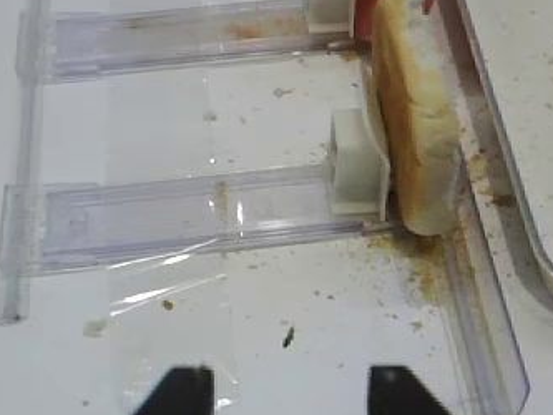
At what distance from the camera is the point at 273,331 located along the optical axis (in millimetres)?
301

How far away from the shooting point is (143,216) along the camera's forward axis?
0.33 m

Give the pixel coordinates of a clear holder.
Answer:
(185,208)

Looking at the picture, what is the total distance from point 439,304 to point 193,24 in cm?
18.4

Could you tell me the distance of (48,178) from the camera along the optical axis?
13.57 inches

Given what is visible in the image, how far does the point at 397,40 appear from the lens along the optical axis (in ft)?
0.88

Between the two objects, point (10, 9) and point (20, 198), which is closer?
point (20, 198)

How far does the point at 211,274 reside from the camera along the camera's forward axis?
316mm

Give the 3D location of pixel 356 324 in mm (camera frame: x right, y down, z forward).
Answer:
(30, 44, 302)

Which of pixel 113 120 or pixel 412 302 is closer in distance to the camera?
pixel 412 302

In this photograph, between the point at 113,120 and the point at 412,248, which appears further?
the point at 113,120

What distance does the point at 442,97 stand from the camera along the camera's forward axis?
0.25m

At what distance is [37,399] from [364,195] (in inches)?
5.56

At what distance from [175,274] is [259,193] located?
0.05 metres

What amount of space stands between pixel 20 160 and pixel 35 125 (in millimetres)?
19

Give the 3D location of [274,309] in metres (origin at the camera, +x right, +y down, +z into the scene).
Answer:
(-0.001, 0.039, 0.306)

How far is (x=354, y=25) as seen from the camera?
370mm

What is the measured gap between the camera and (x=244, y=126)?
0.36 meters
